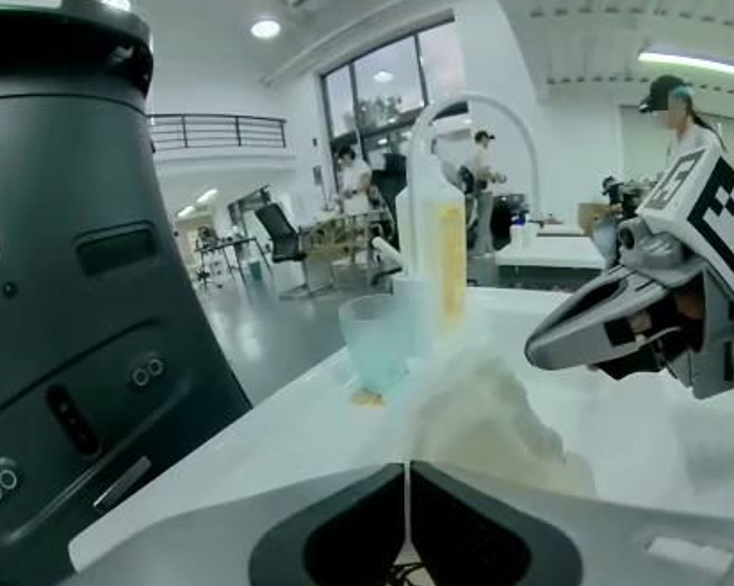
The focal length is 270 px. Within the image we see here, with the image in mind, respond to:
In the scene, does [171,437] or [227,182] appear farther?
[227,182]

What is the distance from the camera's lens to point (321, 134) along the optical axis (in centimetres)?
543.9

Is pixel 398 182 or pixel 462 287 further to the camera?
pixel 398 182

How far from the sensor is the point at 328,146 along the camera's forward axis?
5.585 m

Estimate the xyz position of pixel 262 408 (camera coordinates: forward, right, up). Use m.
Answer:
(0.263, -0.112, -0.118)

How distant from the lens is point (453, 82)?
12.857 feet

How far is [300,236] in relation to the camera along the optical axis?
8.804 ft

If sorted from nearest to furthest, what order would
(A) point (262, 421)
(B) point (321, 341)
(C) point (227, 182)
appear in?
(A) point (262, 421)
(B) point (321, 341)
(C) point (227, 182)

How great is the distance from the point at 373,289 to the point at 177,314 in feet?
7.688

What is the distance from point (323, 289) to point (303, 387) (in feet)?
9.147

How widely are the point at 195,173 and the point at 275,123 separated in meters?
2.093

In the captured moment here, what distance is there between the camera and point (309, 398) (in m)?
0.283

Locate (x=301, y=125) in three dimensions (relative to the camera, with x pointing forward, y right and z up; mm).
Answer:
(5567, -1484, 3675)

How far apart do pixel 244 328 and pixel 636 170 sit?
560.9cm

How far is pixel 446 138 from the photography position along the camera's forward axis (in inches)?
168.61

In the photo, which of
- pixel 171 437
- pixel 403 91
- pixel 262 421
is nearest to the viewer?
pixel 262 421

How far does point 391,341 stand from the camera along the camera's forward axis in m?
0.284

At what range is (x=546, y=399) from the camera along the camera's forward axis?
377mm

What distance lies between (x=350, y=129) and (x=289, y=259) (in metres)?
4.104

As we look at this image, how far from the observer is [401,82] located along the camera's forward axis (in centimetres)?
444.4

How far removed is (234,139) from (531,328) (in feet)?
20.652

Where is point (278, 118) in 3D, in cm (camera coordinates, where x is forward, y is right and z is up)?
(557.3, -202.7, 390.0)

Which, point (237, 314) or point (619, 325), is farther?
point (237, 314)
